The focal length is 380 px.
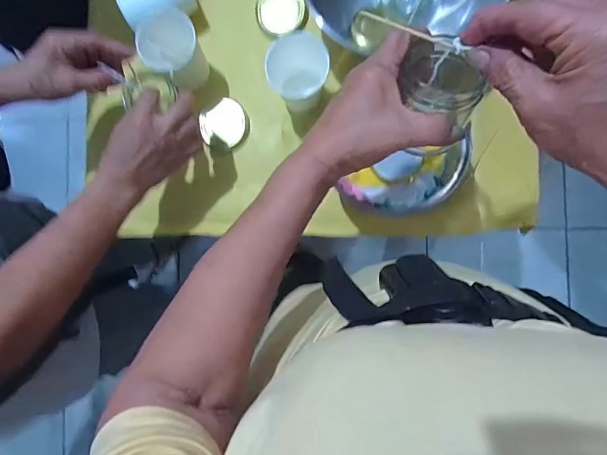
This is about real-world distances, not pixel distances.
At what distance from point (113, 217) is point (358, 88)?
274mm

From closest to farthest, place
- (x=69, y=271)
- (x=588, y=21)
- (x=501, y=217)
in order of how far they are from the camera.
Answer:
(x=588, y=21) → (x=69, y=271) → (x=501, y=217)

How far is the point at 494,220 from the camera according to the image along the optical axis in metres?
0.490

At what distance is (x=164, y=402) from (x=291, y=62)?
0.371 m

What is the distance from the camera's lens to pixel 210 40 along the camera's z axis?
0.537 meters

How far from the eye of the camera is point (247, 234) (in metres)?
0.289

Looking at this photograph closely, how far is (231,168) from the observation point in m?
0.528

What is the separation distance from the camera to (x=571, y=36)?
20.3 centimetres

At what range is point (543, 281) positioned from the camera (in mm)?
1147

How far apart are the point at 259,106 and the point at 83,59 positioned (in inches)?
8.42

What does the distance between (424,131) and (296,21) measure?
307mm

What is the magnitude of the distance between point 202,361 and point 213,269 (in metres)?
0.064

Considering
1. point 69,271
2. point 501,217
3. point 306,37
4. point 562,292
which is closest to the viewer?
point 69,271

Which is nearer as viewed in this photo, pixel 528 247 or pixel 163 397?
pixel 163 397

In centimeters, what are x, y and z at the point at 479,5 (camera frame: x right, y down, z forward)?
(21.9, -27.8, 48.6)

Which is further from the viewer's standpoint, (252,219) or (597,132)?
(252,219)

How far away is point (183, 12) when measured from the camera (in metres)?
0.445

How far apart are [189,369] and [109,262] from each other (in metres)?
0.711

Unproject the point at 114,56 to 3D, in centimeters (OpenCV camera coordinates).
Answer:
(-21.2, -19.2, 42.1)

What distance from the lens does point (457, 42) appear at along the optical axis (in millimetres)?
255

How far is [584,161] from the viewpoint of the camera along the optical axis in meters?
0.223

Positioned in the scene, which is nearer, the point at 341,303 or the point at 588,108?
the point at 588,108

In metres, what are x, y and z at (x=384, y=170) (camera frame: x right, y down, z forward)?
(0.103, -0.073, 0.498)
